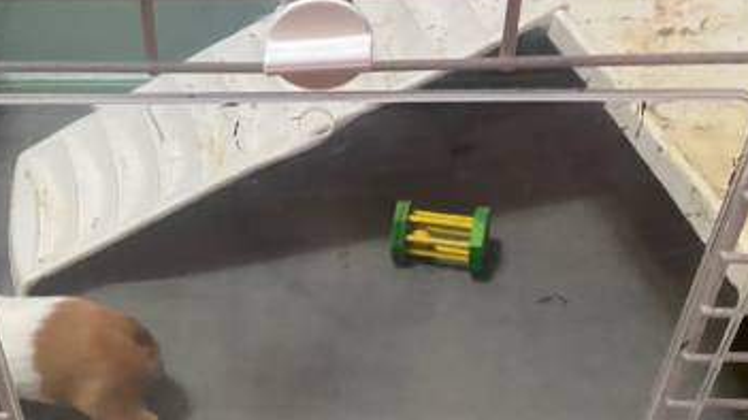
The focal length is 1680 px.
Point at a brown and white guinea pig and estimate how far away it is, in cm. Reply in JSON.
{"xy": [50, 357], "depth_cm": 123.2}
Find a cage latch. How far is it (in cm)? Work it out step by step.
Position in the image: (318, 43)
Edges: (265, 50), (371, 37)
Size in pixels = √((371 − 265)² + (50 − 37)²) = 107 px
True size ≈ 5.8 cm
Distance from the camera = focal length × true size ÷ size in pixels = 1680 × 5.8 ÷ 107 = 91.1 cm
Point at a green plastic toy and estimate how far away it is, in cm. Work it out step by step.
Position in the image: (440, 237)
Edges: (393, 229), (489, 244)
Size in pixels = √((489 − 393)² + (244 − 229)²) = 97 px
True size ≈ 7.7 cm
Distance from the camera = focal length × true size ÷ size in pixels = 1680 × 7.7 ÷ 97 = 133.4 cm
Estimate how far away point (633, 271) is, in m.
1.27
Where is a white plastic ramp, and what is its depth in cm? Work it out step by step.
Position in the image: (224, 137)
Edges: (11, 235), (540, 5)
Size in pixels = √((540 − 11)² + (235 − 5)²) = 577 px
True size ≈ 46.5 cm
Distance from the camera = focal length × true size ÷ size in pixels = 1680 × 46.5 ÷ 577 = 135.4 cm
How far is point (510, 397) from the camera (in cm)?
125.5
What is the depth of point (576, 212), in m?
1.31
